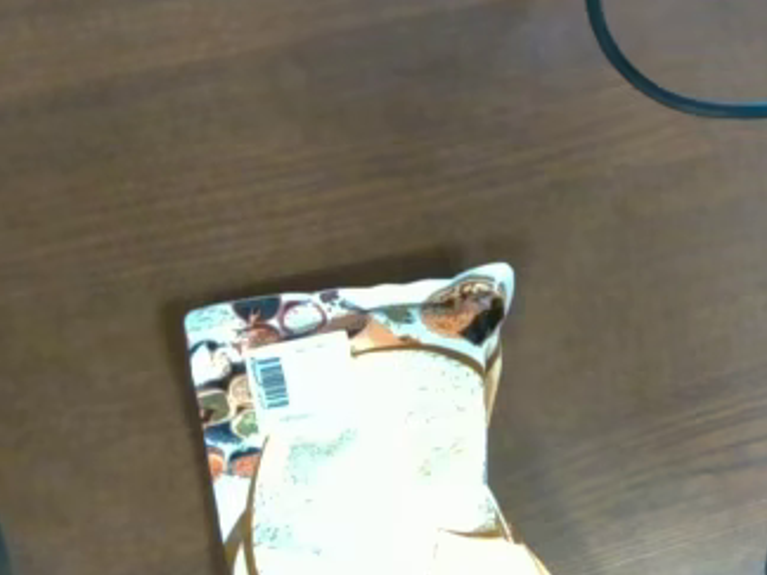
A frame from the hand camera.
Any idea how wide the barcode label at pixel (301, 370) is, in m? 0.046 meters
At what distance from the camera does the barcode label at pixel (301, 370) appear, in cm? 35.7 centimeters
